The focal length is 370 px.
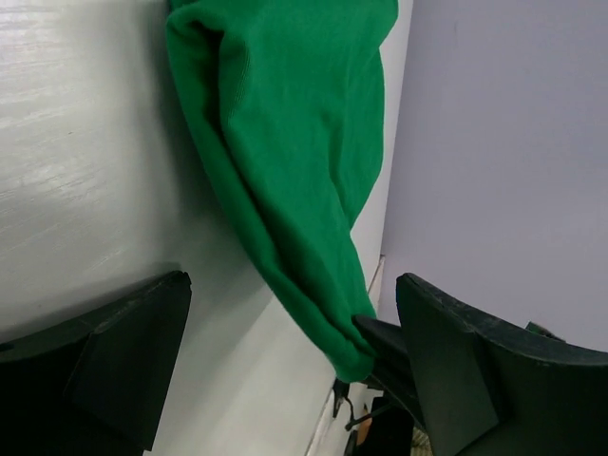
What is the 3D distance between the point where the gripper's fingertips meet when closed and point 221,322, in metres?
0.056

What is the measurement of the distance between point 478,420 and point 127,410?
0.086 m

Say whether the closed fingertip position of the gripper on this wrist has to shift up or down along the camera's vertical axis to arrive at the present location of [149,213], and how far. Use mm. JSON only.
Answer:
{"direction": "up", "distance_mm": 23}

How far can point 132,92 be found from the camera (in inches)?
4.12

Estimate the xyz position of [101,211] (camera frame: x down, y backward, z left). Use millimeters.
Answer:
(-6, -102, 57)

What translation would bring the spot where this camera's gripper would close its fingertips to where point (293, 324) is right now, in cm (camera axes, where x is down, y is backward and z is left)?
(5.6, -14.5, 0.5)

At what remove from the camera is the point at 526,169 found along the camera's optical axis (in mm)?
684

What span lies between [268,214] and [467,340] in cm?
8.2

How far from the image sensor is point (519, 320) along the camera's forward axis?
2.707ft

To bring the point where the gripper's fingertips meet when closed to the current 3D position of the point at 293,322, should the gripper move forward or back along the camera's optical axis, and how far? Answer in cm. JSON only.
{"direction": "forward", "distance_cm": 14.3}

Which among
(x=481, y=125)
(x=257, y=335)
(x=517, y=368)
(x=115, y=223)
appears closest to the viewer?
(x=517, y=368)

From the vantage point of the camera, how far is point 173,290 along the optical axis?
0.129m

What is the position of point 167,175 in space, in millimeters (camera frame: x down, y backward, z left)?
(-20, -126, 47)

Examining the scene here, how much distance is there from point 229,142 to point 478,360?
93mm

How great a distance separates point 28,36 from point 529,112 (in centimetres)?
73.9

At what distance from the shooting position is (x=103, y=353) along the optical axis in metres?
0.085

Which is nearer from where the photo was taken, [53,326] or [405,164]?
[53,326]

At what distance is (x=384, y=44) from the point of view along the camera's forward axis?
0.425 metres

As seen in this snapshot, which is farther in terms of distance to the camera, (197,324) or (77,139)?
(197,324)

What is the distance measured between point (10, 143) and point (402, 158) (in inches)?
28.94

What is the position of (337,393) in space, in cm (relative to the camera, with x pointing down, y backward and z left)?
(25.5, -58.9, -4.9)

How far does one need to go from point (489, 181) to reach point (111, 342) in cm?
75.7

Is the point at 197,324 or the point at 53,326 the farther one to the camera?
the point at 197,324

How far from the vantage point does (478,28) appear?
61.3cm

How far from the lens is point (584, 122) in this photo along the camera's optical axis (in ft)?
2.034

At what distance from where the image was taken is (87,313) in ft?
0.318

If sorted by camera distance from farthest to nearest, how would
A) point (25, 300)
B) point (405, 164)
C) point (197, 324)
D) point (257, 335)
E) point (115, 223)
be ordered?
point (405, 164) > point (257, 335) > point (197, 324) > point (115, 223) > point (25, 300)
